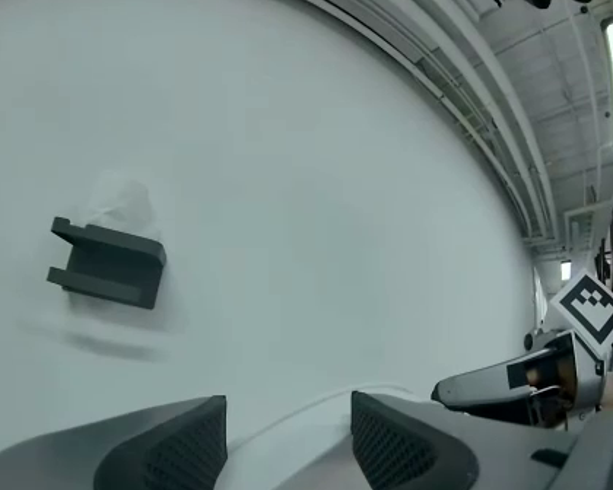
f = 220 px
[request] Relative to the camera, is the point at (425, 327) nearer than the point at (320, 327)?
[reply] No.
[request] Which is closer: the point at (460, 274), the point at (355, 381)? Answer in a sentence.
[reply] In the comparison between the point at (460, 274) and the point at (355, 381), the closer to the camera is the point at (355, 381).
[request] How far is the dark bracket @ (107, 264) away from the point at (375, 206)? Reply in plain English.
[reply] Straight-line distance, the dark bracket @ (107, 264) to the point at (375, 206): 68.0 cm.
[request] Length of the straight line joining the point at (355, 381) and the point at (320, 327)? Answer in a sentence.
[reply] The distance separating the point at (355, 381) and the point at (320, 327) is roughly 18.2 cm.
